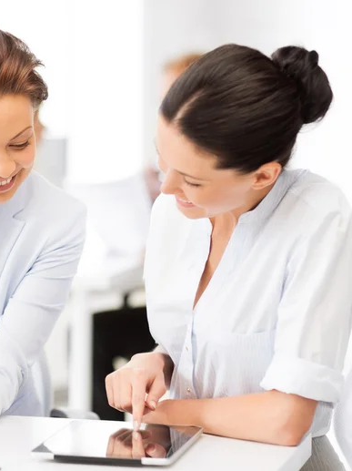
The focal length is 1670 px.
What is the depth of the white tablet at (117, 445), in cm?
209.2
